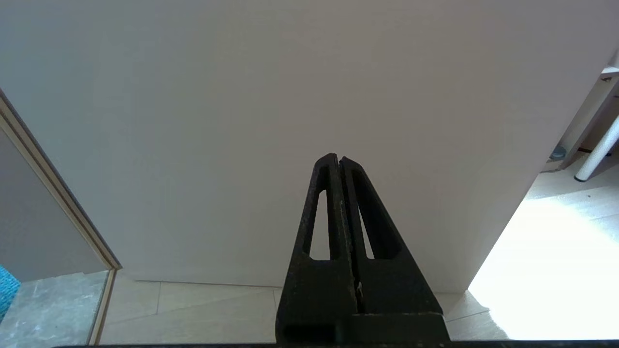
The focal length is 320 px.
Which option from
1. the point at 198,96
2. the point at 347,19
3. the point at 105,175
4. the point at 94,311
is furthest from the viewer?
the point at 94,311

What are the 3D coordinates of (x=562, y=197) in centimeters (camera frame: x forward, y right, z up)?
(112.0, 91.1, -6.4)

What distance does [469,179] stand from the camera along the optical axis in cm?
58.3

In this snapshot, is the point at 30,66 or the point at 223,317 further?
the point at 223,317

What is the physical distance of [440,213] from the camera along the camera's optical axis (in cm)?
64.6

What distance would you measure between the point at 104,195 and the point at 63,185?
0.298ft

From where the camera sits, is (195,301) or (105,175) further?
(195,301)

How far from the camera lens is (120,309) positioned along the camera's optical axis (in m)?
0.816

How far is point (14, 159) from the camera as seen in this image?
0.593 m

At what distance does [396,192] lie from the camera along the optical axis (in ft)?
1.994

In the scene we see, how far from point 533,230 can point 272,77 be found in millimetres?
1019

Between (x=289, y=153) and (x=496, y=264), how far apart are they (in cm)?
76.9

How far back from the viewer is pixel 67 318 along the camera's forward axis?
30.80 inches

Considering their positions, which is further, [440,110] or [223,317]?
[223,317]

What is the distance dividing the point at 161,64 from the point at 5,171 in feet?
1.445

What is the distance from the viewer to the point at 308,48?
43.4cm

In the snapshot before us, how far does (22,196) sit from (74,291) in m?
0.318

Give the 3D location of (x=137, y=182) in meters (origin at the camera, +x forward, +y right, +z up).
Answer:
(0.617, -0.342, -0.005)

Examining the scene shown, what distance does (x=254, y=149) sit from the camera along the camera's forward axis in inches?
21.75

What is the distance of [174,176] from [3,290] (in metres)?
0.679

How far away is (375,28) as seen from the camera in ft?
1.358

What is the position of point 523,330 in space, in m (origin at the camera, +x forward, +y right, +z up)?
(0.803, 0.553, -0.390)

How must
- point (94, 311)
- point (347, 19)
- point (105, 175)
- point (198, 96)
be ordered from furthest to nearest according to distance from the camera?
point (94, 311), point (105, 175), point (198, 96), point (347, 19)
